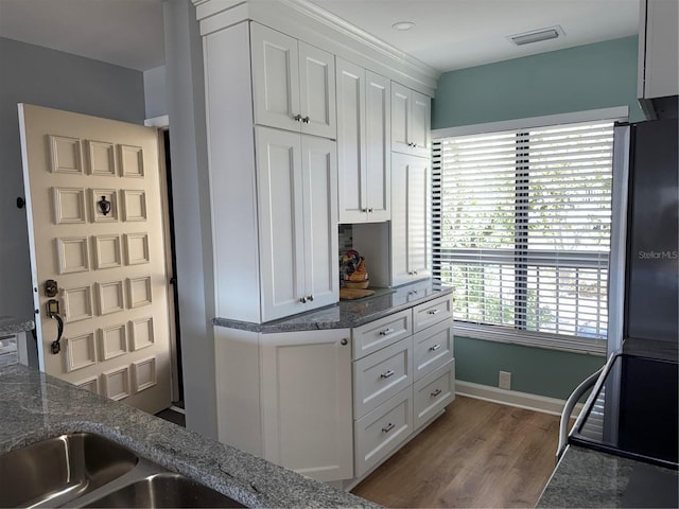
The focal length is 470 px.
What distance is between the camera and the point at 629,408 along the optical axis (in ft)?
3.67

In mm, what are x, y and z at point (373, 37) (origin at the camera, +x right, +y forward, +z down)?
(204, 2766, -1281)

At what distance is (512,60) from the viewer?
10.8 feet

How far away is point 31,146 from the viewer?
8.18ft

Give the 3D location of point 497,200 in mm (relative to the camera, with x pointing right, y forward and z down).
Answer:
(1152, 3428, -392)

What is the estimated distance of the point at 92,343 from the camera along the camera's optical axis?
111 inches

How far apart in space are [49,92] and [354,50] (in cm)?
186

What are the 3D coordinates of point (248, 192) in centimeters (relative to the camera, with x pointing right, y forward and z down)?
(-42, 216, -29)

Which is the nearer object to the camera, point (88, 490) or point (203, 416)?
point (88, 490)

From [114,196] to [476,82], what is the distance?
8.65 ft

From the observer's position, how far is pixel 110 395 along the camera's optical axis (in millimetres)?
2951

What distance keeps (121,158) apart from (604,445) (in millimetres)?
2968

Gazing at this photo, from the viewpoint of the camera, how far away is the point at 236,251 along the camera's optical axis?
7.33 ft

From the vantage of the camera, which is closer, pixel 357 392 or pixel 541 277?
pixel 357 392

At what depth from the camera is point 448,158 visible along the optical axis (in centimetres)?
362

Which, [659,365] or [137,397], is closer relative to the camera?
[659,365]

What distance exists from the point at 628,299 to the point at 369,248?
1.82 m

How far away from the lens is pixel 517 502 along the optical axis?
91.4 inches

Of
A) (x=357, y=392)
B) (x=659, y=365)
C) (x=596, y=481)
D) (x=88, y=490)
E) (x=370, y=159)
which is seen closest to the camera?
(x=596, y=481)

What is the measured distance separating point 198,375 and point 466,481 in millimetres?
1514

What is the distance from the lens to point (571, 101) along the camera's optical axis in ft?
10.2

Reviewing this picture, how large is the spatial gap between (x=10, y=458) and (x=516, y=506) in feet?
7.08

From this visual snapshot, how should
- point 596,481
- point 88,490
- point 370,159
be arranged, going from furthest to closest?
point 370,159, point 88,490, point 596,481
